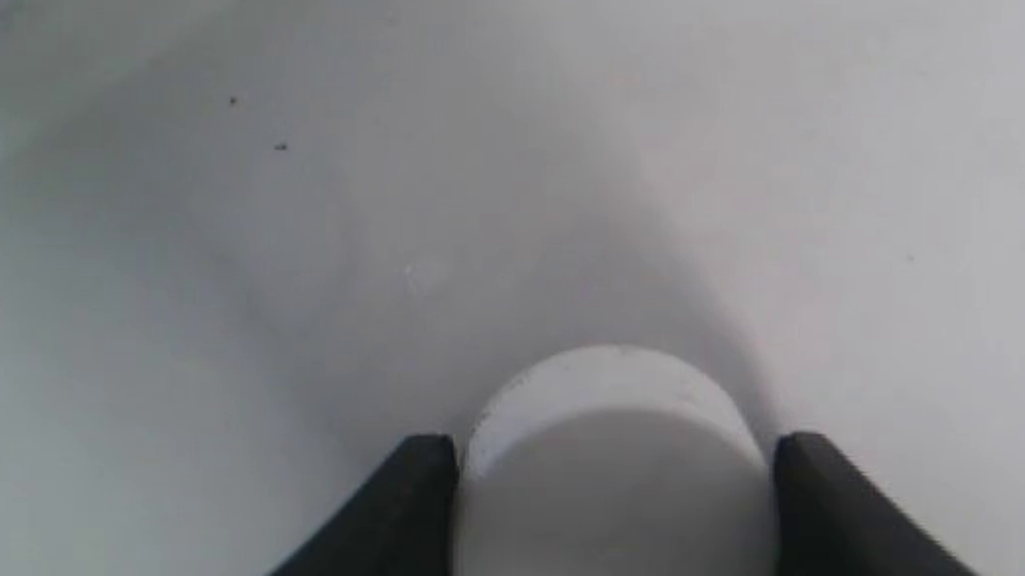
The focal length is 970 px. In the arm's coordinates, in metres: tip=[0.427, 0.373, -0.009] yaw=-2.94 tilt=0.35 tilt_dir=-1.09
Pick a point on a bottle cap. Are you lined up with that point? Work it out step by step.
Bottle cap: at (614, 543)
Going straight down, the gripper lands at: (619, 510)
Gap right in the image ≈ 0.000 m
Gap up in the image ≈ -0.002 m
Image right, in the arm's axes = (cos(yaw), sin(yaw)) = (cos(-2.94), sin(-2.94)) = (-0.980, -0.200)
Image up, in the arm's axes = (-sin(yaw), cos(yaw)) = (0.200, -0.980)
Move = gap right * image right + gap up * image up = 0.000 * (-0.980, -0.200) + (-0.002) * (0.200, -0.980) = (0.000, 0.002) m
Goal = tip + move = (0.427, 0.373) + (0.000, 0.002) = (0.427, 0.375) m
Distance to move = sqrt(0.000^2 + 0.002^2) = 0.002 m
Lined up (within 0.02 m)? 0.002 < 0.02, so yes
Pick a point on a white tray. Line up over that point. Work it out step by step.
White tray: at (866, 99)
Going straight down, the gripper lands at: (619, 510)
Gap right in the image ≈ 0.031 m
Gap up in the image ≈ 0.053 m
Image right, in the arm's axes = (cos(yaw), sin(yaw)) = (cos(-2.94), sin(-2.94)) = (-0.980, -0.200)
Image up, in the arm's axes = (-sin(yaw), cos(yaw)) = (0.200, -0.980)
Move = gap right * image right + gap up * image up = 0.031 * (-0.980, -0.200) + 0.053 * (0.200, -0.980) = (-0.020, -0.058) m
Goal = tip + move = (0.427, 0.373) + (-0.020, -0.058) = (0.407, 0.315) m
Distance to move = sqrt((-0.020)^2 + (-0.058)^2) = 0.061 m
Lined up before the move (within 0.02 m)? 0.061 >= 0.02, so no
